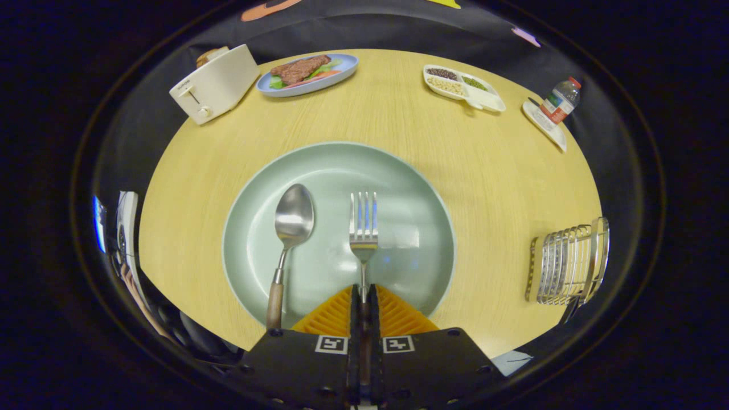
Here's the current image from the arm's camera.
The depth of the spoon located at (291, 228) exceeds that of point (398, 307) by 5 cm.
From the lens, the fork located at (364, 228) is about 16 cm away.
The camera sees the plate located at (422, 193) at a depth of 16 cm.
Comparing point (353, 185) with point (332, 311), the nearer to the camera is point (332, 311).
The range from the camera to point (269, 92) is 21 cm.
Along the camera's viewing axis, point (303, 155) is 16 cm out.
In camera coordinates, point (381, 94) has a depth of 24 cm.
